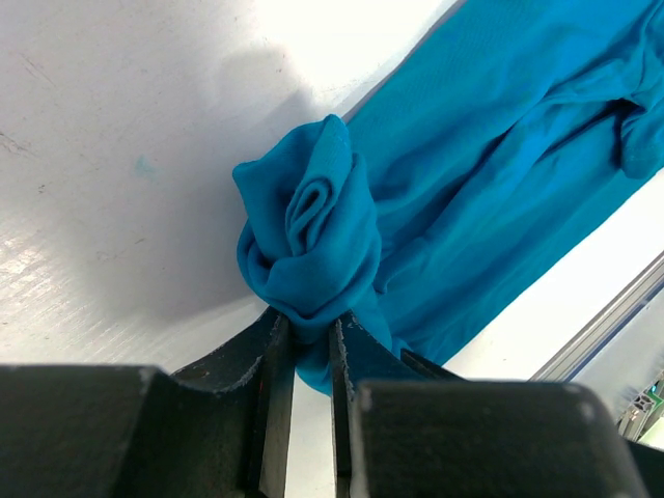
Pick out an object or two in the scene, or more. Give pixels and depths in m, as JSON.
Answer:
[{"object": "teal t-shirt", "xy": [488, 176], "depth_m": 0.173}]

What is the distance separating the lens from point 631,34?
0.606 ft

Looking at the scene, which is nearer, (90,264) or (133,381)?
(133,381)

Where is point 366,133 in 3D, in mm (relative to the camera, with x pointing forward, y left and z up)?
(141, -13, 41)

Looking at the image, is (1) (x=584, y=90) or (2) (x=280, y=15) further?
(1) (x=584, y=90)

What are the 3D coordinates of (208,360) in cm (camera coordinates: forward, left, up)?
(8.3, 2.5, -2.2)

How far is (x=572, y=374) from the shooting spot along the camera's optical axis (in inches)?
17.46

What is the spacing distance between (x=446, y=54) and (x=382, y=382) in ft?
0.463

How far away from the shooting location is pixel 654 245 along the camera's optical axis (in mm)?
386

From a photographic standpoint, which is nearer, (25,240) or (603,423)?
(603,423)

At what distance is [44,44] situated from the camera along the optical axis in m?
0.087

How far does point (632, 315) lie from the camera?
1.529 feet

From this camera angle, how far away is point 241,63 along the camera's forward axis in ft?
0.363

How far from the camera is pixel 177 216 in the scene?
0.122 m

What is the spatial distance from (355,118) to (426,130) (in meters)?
0.033

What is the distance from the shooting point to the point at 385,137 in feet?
0.478

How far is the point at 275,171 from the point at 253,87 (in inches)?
0.96

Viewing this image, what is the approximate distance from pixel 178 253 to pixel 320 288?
4.7 centimetres
